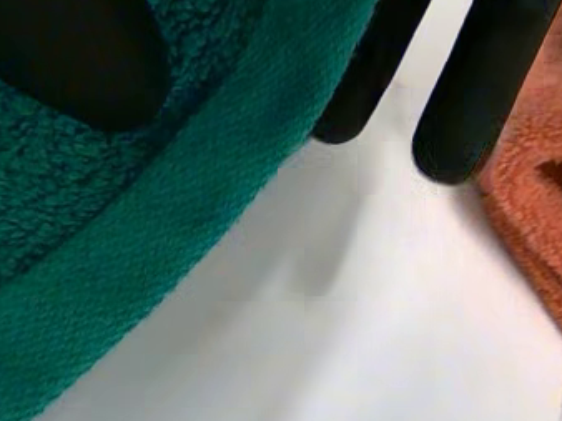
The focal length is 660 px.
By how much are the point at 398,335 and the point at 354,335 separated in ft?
0.042

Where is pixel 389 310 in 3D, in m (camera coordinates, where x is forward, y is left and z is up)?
(0.173, -0.028, -0.025)

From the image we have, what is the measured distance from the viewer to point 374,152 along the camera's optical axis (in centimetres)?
19.9

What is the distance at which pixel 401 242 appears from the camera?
184 millimetres

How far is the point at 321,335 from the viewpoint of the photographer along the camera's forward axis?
162 millimetres

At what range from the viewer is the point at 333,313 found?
165 millimetres

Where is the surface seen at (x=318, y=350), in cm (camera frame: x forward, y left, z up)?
(15.9, -0.9, -3.3)

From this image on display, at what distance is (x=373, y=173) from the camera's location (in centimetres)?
19.5

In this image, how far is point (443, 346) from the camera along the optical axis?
17.5 cm

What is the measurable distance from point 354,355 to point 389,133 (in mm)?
74

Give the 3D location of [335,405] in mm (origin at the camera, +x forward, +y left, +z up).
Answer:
(156, -12, -45)

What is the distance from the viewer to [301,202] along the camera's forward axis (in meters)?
0.178

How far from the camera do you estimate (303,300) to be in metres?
0.166

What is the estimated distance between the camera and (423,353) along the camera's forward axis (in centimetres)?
17.2
